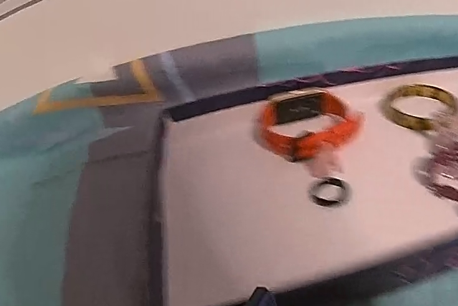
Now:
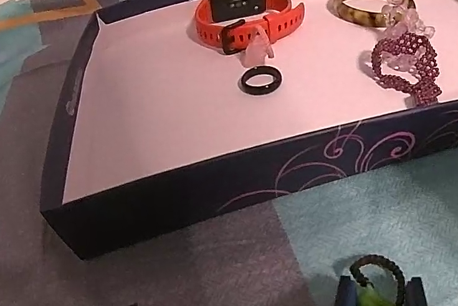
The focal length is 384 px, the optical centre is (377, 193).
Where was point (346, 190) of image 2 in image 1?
[414, 296]
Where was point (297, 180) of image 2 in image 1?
[372, 290]
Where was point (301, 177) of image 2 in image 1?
[375, 288]
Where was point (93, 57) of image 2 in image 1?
[167, 158]
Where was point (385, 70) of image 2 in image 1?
[439, 180]
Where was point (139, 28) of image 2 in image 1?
[206, 126]
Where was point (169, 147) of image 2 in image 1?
[254, 256]
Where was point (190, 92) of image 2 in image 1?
[266, 201]
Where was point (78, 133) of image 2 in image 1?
[167, 240]
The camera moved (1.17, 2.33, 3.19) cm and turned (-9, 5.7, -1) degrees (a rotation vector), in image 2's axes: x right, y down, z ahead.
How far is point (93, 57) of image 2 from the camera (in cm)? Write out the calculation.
Same point in image 1: (167, 158)
Lens distortion: too large to triangulate
Estimated depth ≈ 18.1 cm
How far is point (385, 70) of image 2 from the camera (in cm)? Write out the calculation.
Same point in image 1: (439, 180)
Lens distortion: small
Without the rotation = (439, 180) rotated by (9, -5.7, 1) degrees = (402, 120)
Parallax in y = 120 - 70 = 50 px
Pixels from centre = 120 - 193 = -73 px
Depth = (focal length * move down - pixels from centre * move ahead) / parallax = (384 * 2.33 - (-73) * 3.19) / 50 = (894.72 - (-232.87)) / 50 = 1127.59 / 50 = 22.6 cm
